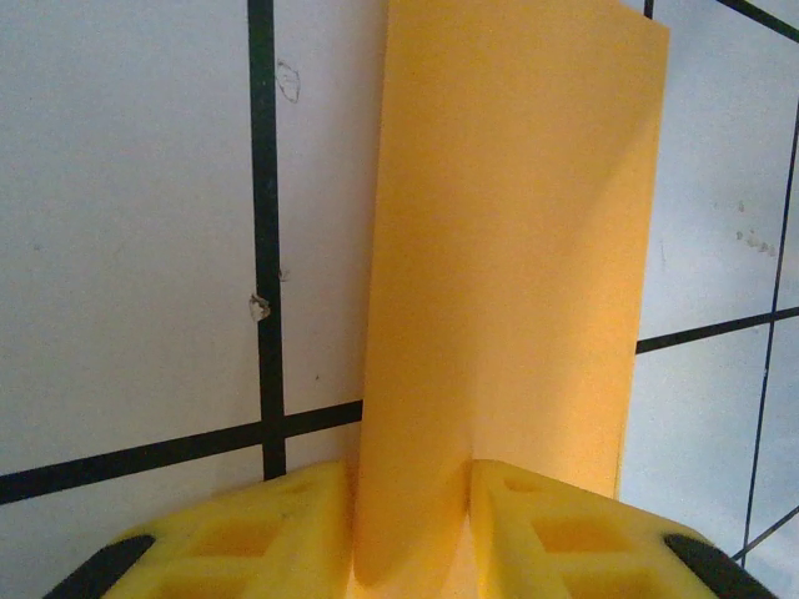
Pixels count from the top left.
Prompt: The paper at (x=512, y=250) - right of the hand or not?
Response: Yes

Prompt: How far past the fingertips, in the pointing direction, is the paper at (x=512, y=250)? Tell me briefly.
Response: Close to 3.0 centimetres.

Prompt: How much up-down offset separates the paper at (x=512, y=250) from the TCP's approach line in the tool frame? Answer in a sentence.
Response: Jog 3.6 centimetres up.

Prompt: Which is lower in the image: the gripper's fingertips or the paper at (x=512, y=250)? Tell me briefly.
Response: In the image, the gripper's fingertips appear lower than the paper at (x=512, y=250).

